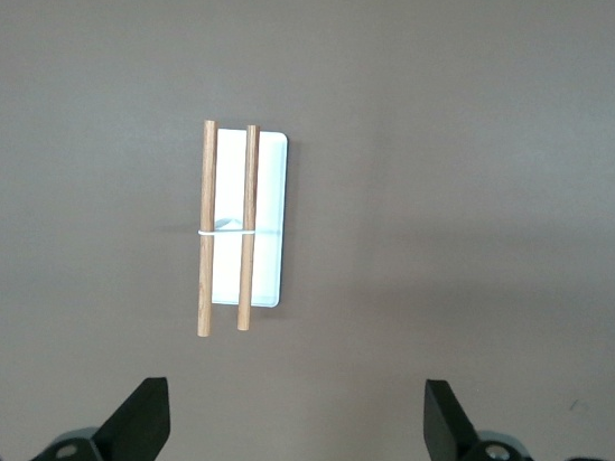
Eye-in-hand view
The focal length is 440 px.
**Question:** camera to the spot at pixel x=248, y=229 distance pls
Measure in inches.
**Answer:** 20.2 in

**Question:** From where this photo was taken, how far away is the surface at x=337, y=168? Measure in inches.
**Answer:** 23.5 in

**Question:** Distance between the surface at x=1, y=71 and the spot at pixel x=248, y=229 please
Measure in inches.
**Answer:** 16.3 in

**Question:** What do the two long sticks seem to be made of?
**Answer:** They seem to be made of wood.

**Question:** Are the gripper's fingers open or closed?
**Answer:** Open, wide apart

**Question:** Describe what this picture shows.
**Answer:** A pale, rounded-corner rectangular object with two brown rods and a thin white band across them sits on a plain grey surface, with two black gripper fingers at the bottom edge.

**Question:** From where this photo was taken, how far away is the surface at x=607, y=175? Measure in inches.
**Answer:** 22.9 in

